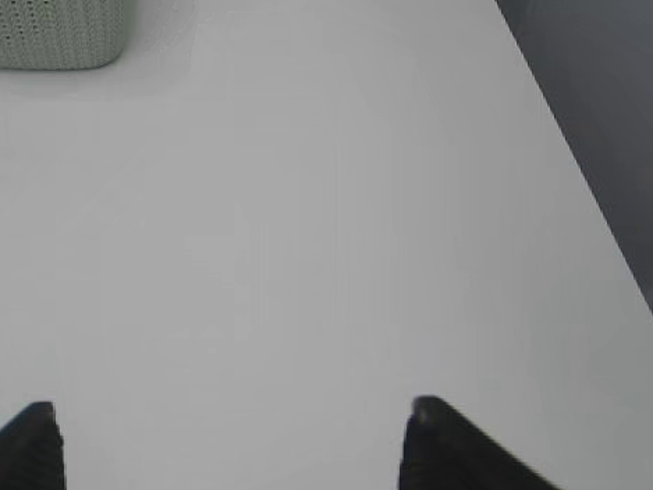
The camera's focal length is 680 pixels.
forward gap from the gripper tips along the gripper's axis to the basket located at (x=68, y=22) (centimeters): 41.3
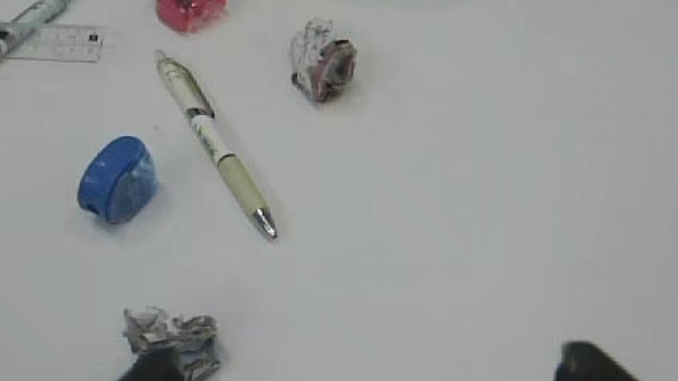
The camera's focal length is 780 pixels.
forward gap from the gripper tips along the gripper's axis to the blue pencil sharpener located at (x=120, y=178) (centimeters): 24.6
